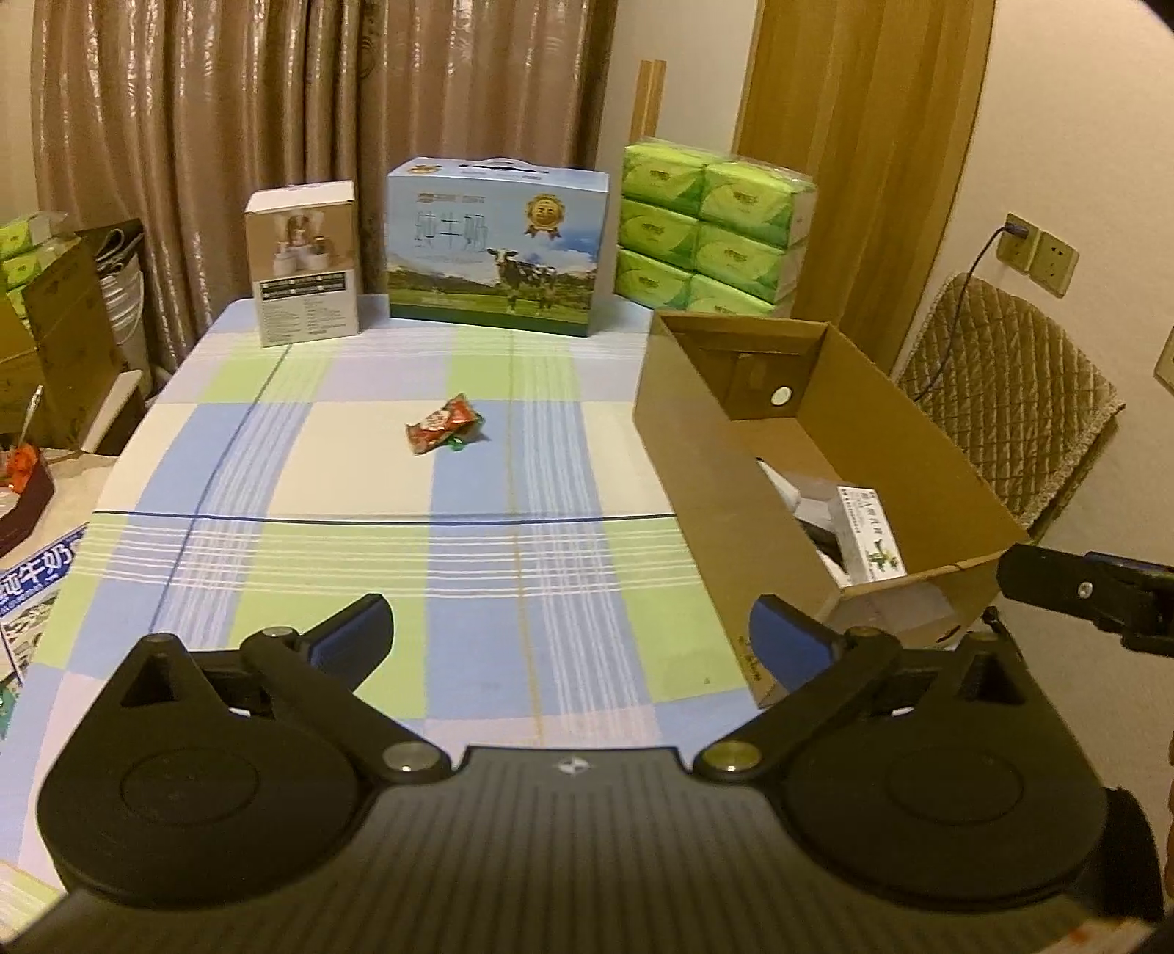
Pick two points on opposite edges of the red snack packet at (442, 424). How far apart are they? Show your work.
Actual size ~ 6.8 cm
Edge pixels: (410, 445), (471, 407)
Apparent size = sqrt((471 - 410)**2 + (445 - 407)**2) = 72 px
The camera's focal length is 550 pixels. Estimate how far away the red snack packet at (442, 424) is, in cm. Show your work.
Depth = focal length * actual size / apparent size = 550 * 6.8 / 72 = 51.9 cm
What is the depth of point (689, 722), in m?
0.325
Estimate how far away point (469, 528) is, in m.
0.440
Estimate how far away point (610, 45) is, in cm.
115.9
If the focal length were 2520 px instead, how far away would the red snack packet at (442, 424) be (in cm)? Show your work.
Depth = focal length * actual size / apparent size = 2520 * 6.8 / 72 = 238.0 cm
